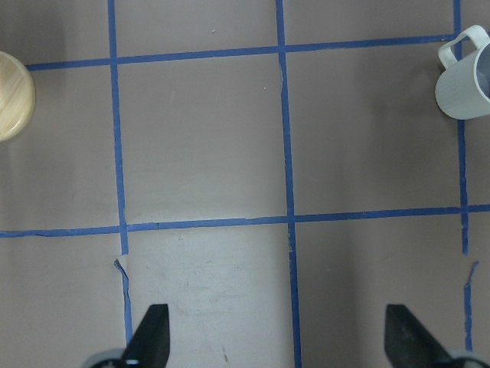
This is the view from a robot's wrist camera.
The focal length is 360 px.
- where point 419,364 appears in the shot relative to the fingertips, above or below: below
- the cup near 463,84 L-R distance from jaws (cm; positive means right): 24
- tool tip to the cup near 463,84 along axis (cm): 28
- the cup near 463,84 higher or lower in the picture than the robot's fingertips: higher
